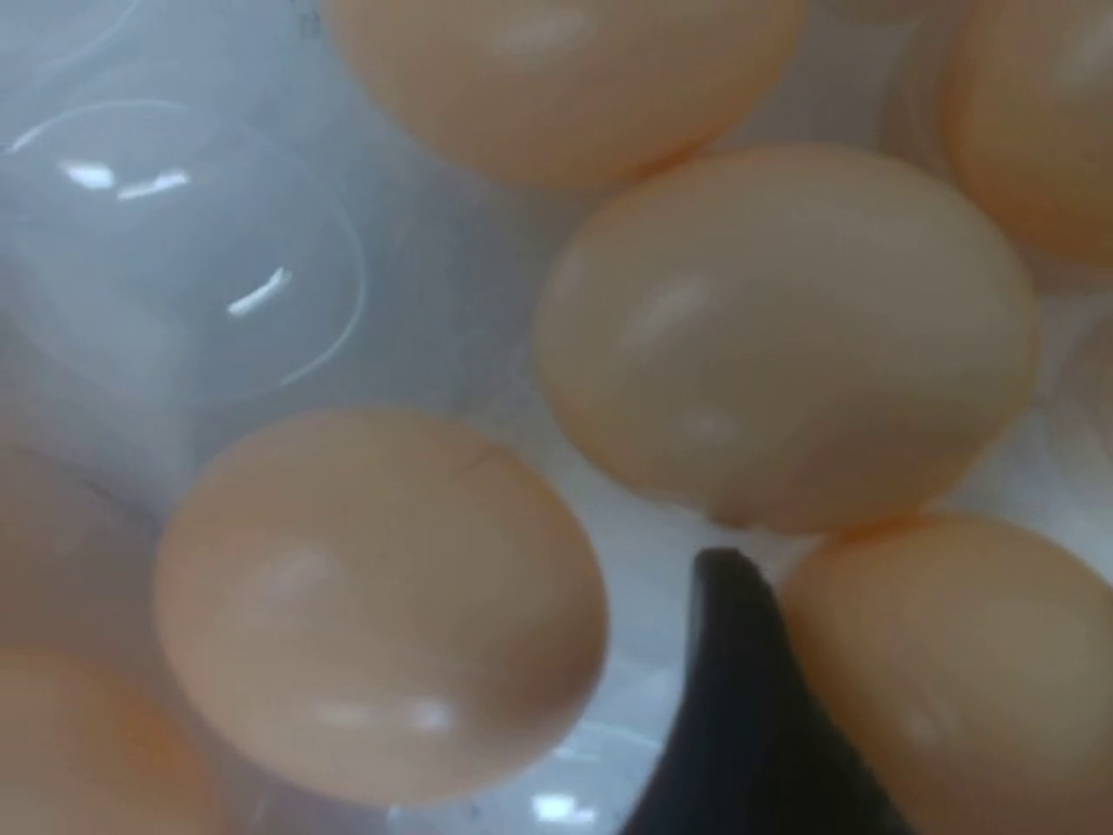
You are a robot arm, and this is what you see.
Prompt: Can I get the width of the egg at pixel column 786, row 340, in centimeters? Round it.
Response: About 6 cm.

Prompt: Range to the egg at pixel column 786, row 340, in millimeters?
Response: About 115 mm.

